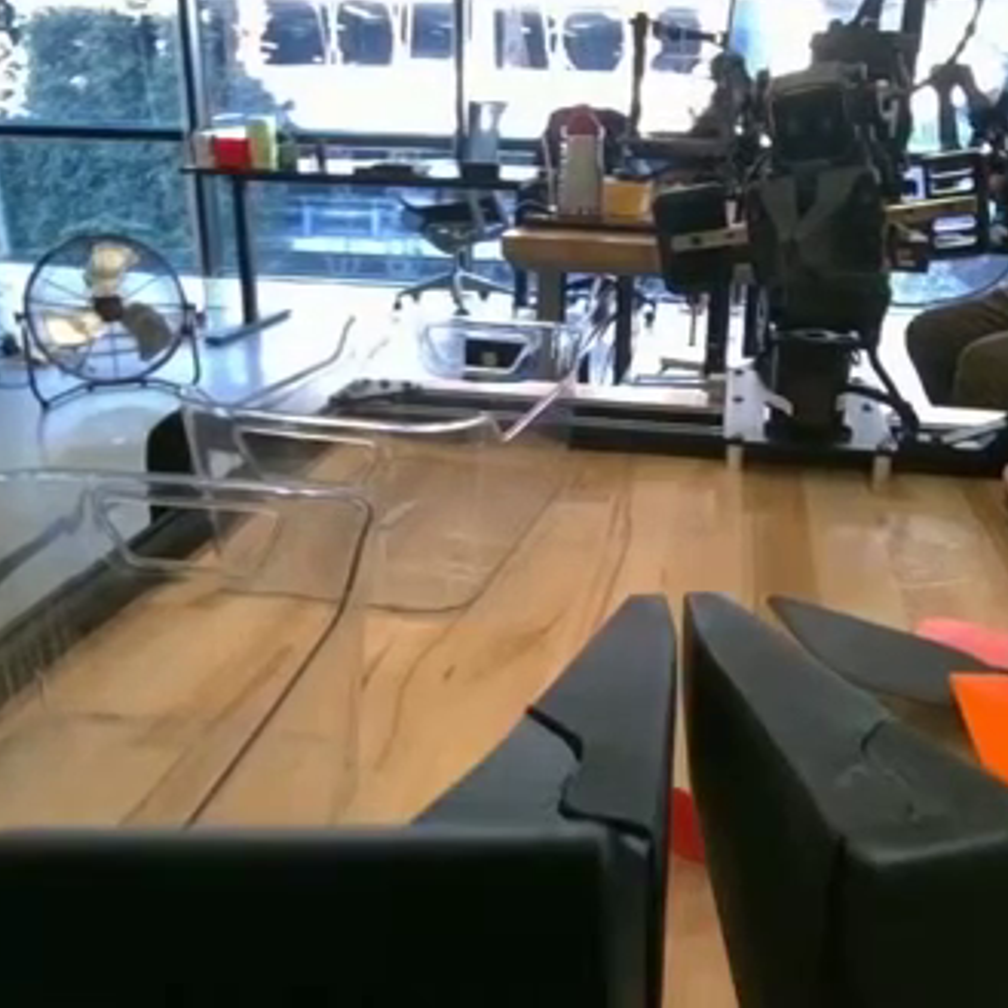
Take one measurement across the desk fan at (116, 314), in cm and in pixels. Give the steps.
True size ≈ 66.8 cm
Opposite edges: (23, 328), (187, 305)
Size in pixels = √((187 - 23)² + (328 - 305)²) = 166 px
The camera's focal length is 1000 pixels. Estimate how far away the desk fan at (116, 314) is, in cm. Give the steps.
Depth = focal length · true size / size in pixels = 1000 · 66.8 / 166 = 402.4 cm
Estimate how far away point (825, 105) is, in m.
0.56
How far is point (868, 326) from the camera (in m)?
0.72
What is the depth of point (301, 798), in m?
0.38
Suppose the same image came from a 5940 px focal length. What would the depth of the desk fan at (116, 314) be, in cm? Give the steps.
Depth = focal length · true size / size in pixels = 5940 · 66.8 / 166 = 2390.3 cm
